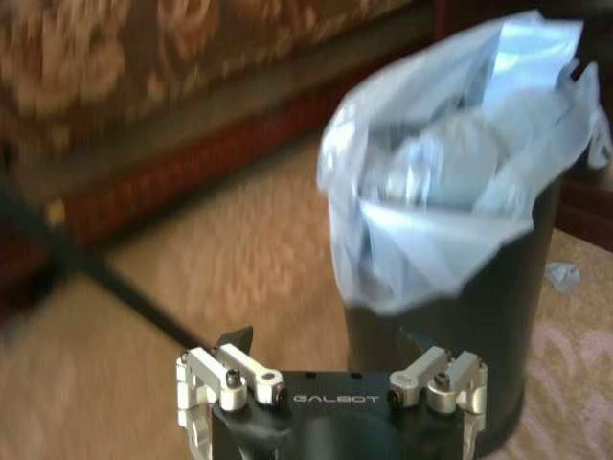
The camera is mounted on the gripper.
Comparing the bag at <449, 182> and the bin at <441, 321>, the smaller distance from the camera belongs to the bag.
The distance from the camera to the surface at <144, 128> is 0.737 metres.
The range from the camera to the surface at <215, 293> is 0.643 metres.
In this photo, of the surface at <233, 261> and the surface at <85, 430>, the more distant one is the surface at <233, 261>.
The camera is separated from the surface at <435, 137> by 0.242 metres.
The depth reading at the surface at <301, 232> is 0.732 metres.
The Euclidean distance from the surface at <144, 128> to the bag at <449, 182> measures 0.728 metres.
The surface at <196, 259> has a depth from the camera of 0.741 metres.
